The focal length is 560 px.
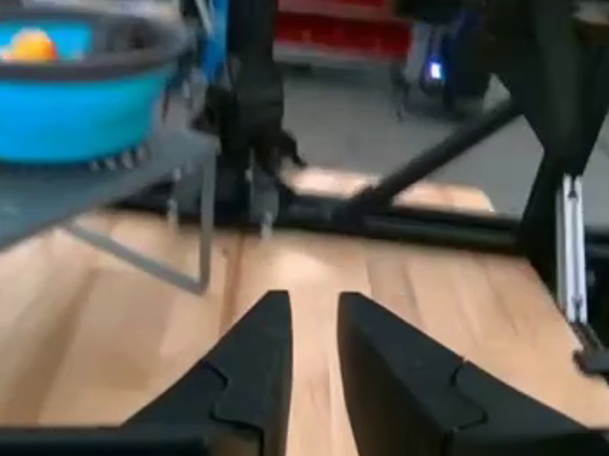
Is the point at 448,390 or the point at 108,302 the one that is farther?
the point at 108,302

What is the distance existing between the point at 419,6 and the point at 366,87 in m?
4.238

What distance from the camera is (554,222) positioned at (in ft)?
2.065

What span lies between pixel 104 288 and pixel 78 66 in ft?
0.805

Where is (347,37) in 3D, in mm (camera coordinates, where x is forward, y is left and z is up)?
(4157, -313, 1407)

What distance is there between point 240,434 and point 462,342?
19.26 inches

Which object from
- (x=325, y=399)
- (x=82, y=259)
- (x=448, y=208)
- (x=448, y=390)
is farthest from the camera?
(x=448, y=208)

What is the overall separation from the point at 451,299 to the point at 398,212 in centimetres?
14.4

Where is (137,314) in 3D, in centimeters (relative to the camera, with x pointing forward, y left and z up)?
(48.3, 14.6, -7.6)

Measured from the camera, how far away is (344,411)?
1.385 ft

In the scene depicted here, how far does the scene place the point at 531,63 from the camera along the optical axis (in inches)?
9.41

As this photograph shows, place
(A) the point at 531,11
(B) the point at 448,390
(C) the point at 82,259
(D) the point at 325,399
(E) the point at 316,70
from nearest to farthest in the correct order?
(B) the point at 448,390, (A) the point at 531,11, (D) the point at 325,399, (C) the point at 82,259, (E) the point at 316,70

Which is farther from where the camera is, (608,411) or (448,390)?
(608,411)

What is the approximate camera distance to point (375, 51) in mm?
4211

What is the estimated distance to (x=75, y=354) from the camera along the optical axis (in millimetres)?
430

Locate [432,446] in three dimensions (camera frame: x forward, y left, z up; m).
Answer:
(0.063, -0.014, -0.024)

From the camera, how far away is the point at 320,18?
4.076m

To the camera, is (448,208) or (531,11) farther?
(448,208)

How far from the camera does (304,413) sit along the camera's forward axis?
41.4 cm

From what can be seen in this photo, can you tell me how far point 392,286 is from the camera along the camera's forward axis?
1.898ft

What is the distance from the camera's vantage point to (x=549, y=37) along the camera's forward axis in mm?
233

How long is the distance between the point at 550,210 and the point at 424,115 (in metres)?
3.455

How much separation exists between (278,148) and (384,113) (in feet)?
10.655
